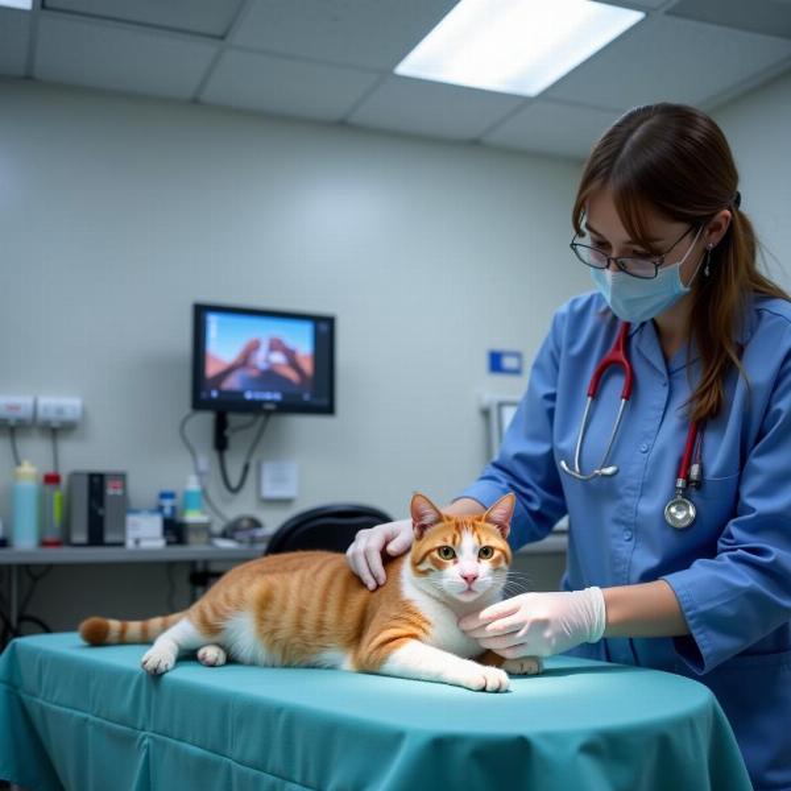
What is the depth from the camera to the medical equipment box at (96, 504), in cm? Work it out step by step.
Edges: (96, 471), (96, 546)
Actual size across the line of sight ≈ 26.3 cm
Apparent size = 546 - 471 = 75 px
Focal length ≈ 950 px
Depth = focal length * actual size / apparent size = 950 * 26.3 / 75 = 333.1 cm
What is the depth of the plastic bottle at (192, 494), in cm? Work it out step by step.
Edges: (193, 474), (193, 520)
Actual size across the line of sight ≈ 17.5 cm
Apparent size = 520 - 474 = 46 px
Depth = focal length * actual size / apparent size = 950 * 17.5 / 46 = 361.4 cm
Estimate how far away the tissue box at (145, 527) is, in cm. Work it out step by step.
Edges: (125, 529), (163, 529)
Actual size across the line of sight ≈ 13.8 cm
Apparent size = 163 - 125 = 38 px
Depth = focal length * actual size / apparent size = 950 * 13.8 / 38 = 345.0 cm
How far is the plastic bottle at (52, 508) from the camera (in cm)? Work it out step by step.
Edges: (52, 470), (52, 546)
Actual size across the line of sight ≈ 27.3 cm
Apparent size = 546 - 470 = 76 px
Depth = focal length * actual size / apparent size = 950 * 27.3 / 76 = 341.2 cm
